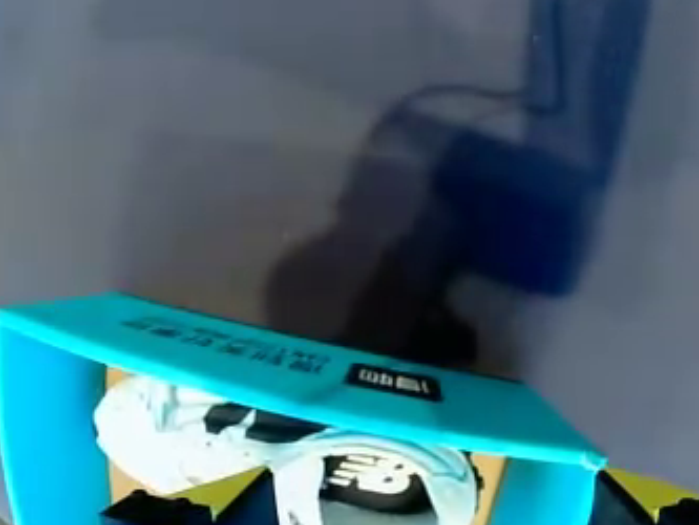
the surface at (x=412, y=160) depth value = 32.9 centimetres
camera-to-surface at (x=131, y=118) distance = 36.0 centimetres
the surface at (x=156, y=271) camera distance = 35.3 centimetres
